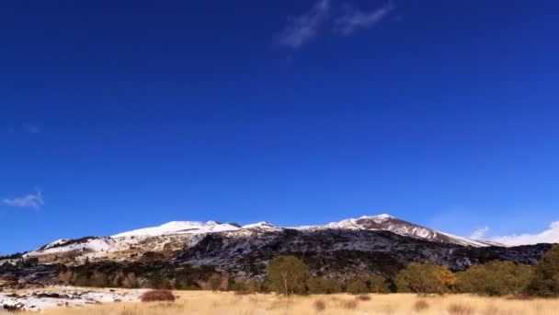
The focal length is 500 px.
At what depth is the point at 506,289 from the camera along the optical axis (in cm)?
4959

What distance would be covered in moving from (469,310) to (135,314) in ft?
45.3

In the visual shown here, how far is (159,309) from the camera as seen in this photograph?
23.4 m

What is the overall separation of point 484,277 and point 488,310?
39829mm

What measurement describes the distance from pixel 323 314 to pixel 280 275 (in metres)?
44.7

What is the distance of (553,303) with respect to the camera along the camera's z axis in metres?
25.5

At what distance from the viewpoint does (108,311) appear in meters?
21.8

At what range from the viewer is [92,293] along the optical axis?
61844 millimetres

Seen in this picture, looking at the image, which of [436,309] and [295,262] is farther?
[295,262]

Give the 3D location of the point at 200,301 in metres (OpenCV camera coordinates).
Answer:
(-5.98, 10.95, 38.00)

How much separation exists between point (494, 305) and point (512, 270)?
33301 mm

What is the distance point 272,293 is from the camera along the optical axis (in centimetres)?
7506

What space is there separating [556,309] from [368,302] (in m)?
15.4

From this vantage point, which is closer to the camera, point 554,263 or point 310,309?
point 310,309

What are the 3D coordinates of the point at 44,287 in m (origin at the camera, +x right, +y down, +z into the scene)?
(-36.72, 20.34, 78.06)

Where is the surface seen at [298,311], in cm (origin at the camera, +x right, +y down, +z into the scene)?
(85, 698, 2262)

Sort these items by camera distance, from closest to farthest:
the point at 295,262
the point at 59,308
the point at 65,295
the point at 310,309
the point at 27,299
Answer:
the point at 310,309, the point at 59,308, the point at 27,299, the point at 65,295, the point at 295,262

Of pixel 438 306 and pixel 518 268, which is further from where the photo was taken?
pixel 518 268

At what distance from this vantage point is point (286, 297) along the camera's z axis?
51.8 m

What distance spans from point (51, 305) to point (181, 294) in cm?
3654

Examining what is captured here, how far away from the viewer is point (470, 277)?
64.6 metres

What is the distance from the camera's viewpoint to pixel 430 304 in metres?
28.0

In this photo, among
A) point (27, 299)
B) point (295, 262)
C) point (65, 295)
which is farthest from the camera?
point (295, 262)
